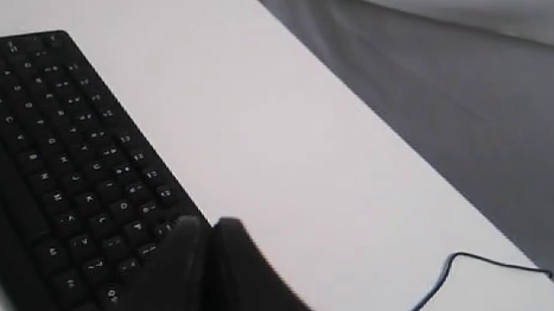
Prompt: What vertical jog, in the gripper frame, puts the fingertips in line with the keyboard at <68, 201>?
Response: down 11.0 centimeters

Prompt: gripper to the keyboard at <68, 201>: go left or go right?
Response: left

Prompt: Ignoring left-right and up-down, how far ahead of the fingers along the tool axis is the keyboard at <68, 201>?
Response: 24.9 centimeters

